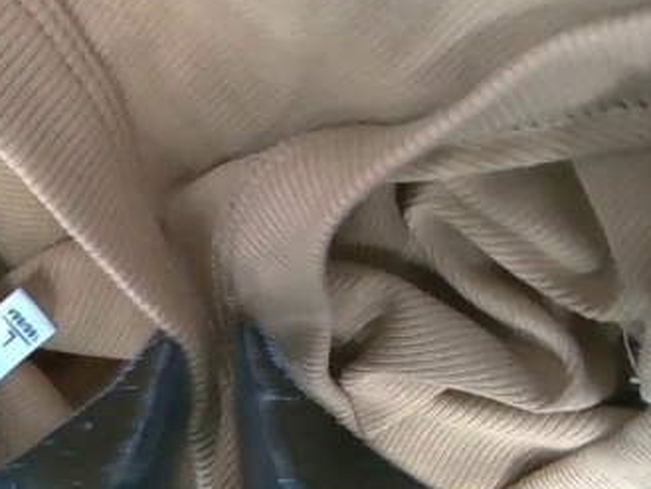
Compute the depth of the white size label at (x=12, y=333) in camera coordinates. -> About 14.7 cm.
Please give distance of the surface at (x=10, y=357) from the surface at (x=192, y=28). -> 7.6 cm or so.
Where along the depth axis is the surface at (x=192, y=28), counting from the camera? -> 11.6 cm or so.
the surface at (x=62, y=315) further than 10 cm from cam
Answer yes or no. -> Yes.
